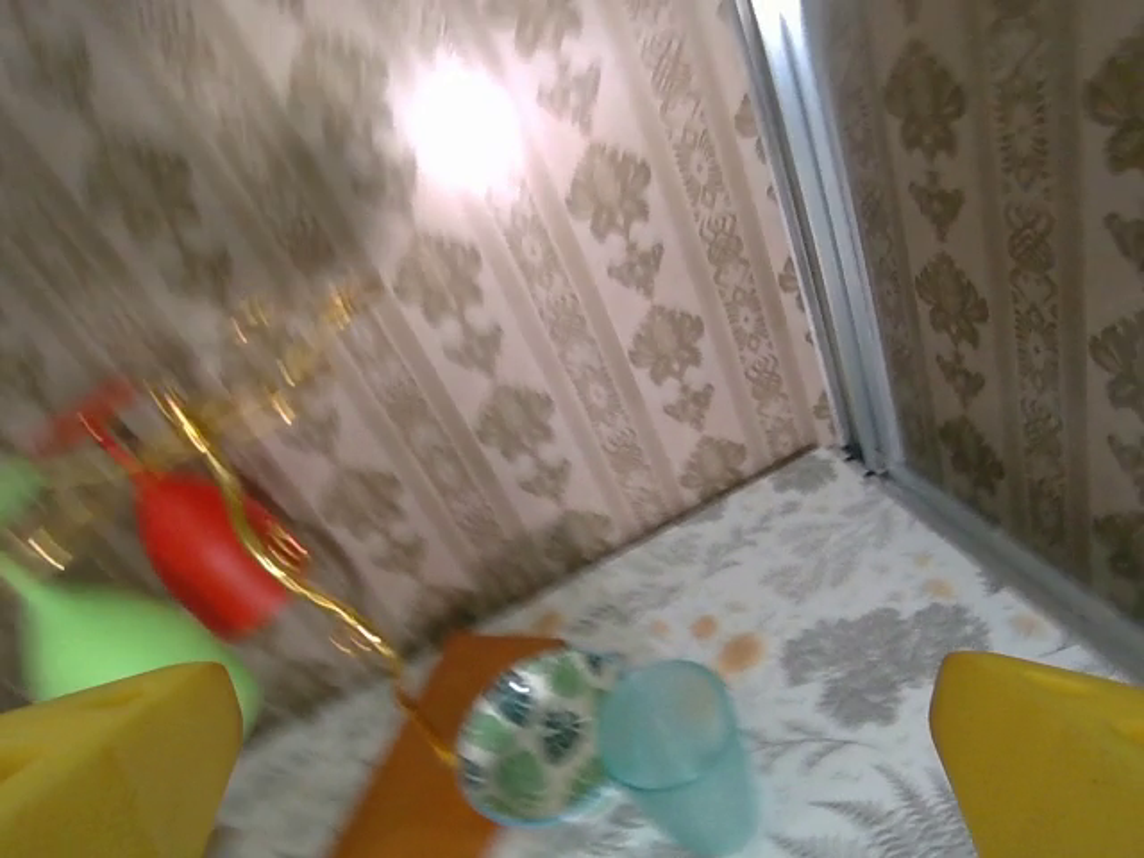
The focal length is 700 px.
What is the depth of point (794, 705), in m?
0.453
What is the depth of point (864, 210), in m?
0.514
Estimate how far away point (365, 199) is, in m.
0.476
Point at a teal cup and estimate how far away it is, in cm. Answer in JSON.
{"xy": [672, 751], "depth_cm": 35.8}
